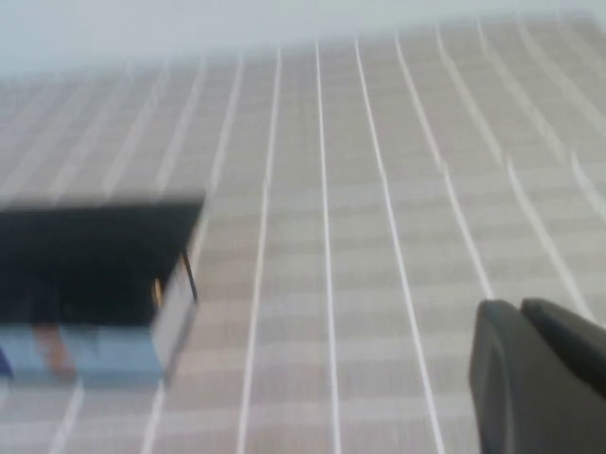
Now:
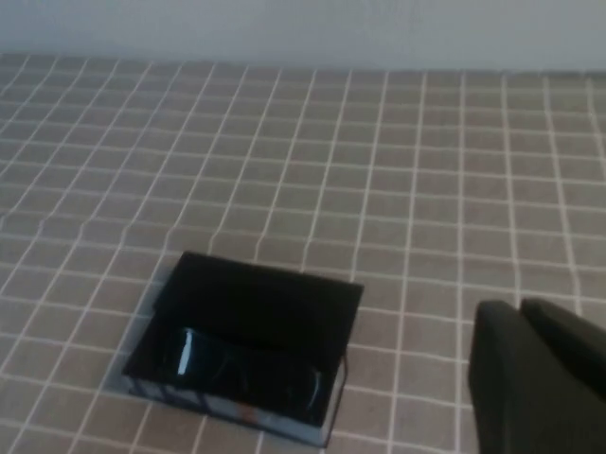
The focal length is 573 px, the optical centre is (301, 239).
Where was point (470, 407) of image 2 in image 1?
[347, 292]
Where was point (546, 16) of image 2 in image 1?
out of view
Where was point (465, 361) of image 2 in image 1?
[338, 253]
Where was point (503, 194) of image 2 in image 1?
[363, 118]
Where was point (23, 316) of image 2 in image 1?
out of view
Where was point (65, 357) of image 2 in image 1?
out of view
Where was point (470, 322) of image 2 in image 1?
[341, 219]
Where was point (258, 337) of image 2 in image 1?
[72, 257]
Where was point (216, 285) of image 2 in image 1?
[24, 222]
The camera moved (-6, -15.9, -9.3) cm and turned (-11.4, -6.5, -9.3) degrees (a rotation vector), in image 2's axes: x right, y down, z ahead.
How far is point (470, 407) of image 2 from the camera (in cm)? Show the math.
Same point in image 1: (347, 292)
Lens distortion: small
Corrected for the turn = (347, 292) rotated by (11.4, 6.5, 9.3) degrees = (413, 190)
Disparity in y = 190 − 407 = -217 px
Pixels from centre = 190 − 239 = -49 px
Depth = (focal length × move down − pixels from centre × move ahead) / disparity = (573 × (-15.9) − (-49) × (-9.3)) / (-217) = (-9110.7 − 455.7) / (-217) = -9566.4 / (-217) = 44.1 cm
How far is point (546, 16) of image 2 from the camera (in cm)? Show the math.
Same point in image 1: out of view, so can't triangulate
Depth by eye ≈ 68.9 cm
